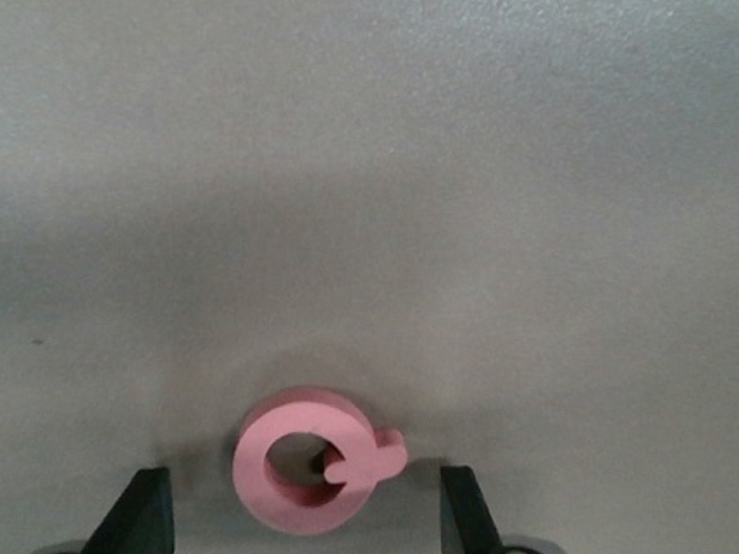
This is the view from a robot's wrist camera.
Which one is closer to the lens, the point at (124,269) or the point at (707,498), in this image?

the point at (124,269)

